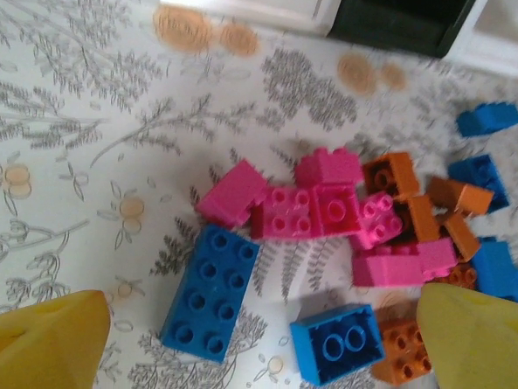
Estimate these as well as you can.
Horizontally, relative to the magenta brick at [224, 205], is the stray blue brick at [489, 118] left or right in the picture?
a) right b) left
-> a
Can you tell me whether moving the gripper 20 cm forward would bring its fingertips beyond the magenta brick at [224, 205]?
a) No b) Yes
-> b
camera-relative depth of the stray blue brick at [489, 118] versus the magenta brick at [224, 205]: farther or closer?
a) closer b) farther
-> b
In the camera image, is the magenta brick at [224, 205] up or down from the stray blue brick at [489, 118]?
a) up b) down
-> b
